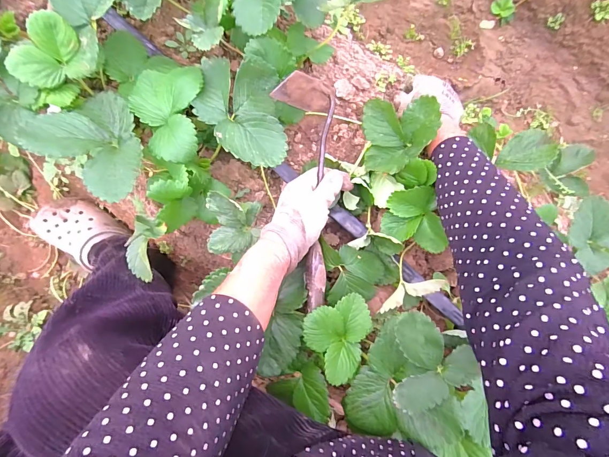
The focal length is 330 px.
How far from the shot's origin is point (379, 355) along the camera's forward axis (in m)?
0.401

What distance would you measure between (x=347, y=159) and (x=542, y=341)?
0.347 metres

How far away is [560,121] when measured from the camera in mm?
710

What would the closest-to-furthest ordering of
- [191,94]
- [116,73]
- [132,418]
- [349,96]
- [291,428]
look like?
[132,418], [291,428], [191,94], [116,73], [349,96]

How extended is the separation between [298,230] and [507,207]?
21.4 cm

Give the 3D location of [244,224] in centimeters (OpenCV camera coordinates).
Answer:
(-7.6, -0.5, 41.5)

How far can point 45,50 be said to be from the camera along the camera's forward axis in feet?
1.247

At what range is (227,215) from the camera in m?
0.406

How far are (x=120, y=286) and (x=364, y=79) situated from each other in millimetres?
460

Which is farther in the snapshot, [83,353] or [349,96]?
[349,96]

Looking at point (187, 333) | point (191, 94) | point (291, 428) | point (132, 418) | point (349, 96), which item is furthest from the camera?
point (349, 96)

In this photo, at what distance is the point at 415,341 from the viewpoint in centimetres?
36.9

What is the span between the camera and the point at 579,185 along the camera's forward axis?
45.4cm

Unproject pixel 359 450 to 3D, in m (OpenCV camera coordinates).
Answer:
(0.057, 0.232, 0.341)

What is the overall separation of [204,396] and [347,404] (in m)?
0.221

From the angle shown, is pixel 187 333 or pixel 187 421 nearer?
pixel 187 421

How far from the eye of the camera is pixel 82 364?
27.6 cm

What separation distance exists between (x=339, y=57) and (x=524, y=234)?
0.368 metres

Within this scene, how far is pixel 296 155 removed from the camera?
0.500m

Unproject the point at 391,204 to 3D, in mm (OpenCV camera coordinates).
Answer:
(119, -32, 445)

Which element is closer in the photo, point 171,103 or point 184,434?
point 184,434

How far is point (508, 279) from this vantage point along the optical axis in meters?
0.280

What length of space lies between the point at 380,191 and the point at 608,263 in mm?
300
